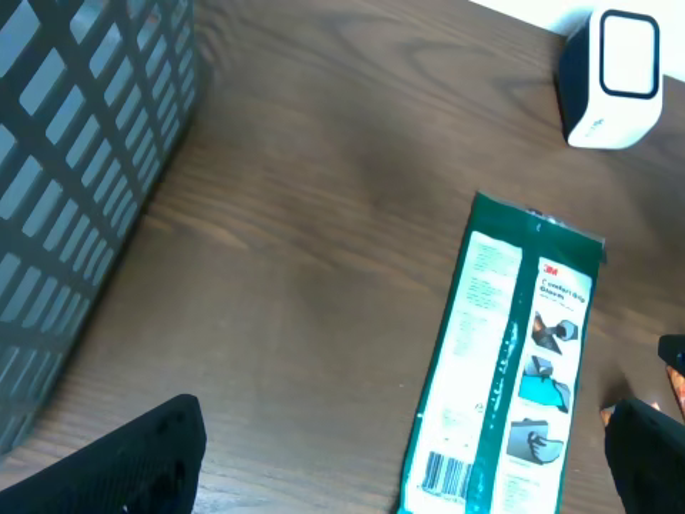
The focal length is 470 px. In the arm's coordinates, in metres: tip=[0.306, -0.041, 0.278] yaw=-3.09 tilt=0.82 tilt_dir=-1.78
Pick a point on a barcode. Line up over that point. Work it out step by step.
Barcode: pixel (443, 471)
Going straight down, the gripper lands at: (299, 416)
Offset right in the picture: about 0.114 m
Offset up in the picture: about -0.040 m
Picture right, in the arm's axes = (cos(yaw), sin(yaw)) = (cos(-3.09), sin(-3.09)) = (-0.999, -0.052)
Picture up, in the arm's axes = (-sin(yaw), cos(yaw)) = (0.052, -0.999)
Move = offset right * picture right + offset up * picture up = 0.114 * (-0.999, -0.052) + (-0.040) * (0.052, -0.999) = (-0.116, 0.034) m
Target = tip + move = (0.306, -0.041) + (-0.116, 0.034) = (0.190, -0.007) m
Length of the move = sqrt((-0.116)^2 + 0.034^2) = 0.121 m
Already lined up (within 0.02 m)? 0.121 >= 0.02, so no
